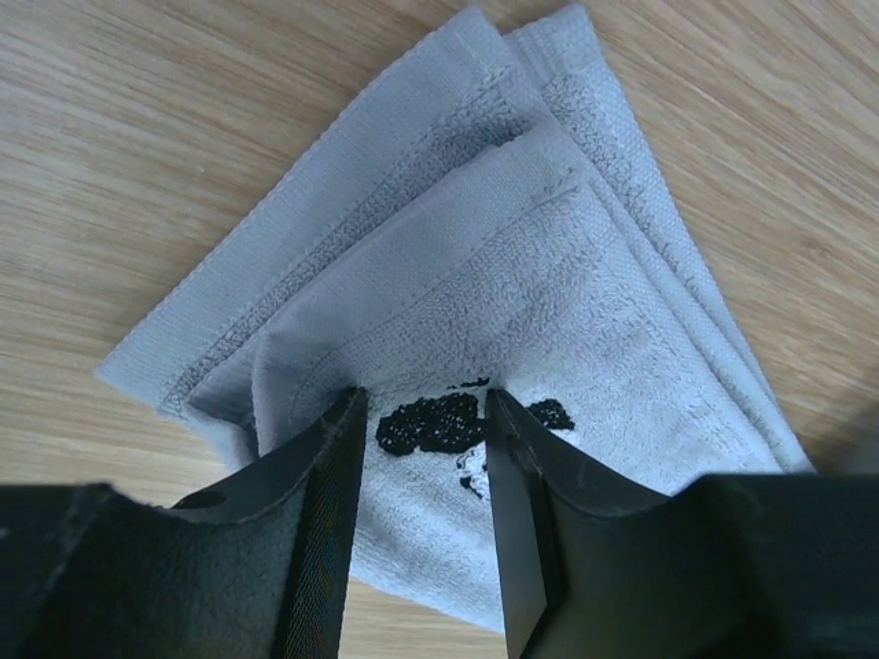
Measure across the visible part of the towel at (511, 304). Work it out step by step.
Actual size ≈ 13.6 cm
Edge pixels: (222, 455), (679, 217)
Apparent size = √((679 − 222)² + (455 − 217)²) = 515 px
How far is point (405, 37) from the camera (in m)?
0.108
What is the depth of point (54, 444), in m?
0.142
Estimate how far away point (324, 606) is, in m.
0.089
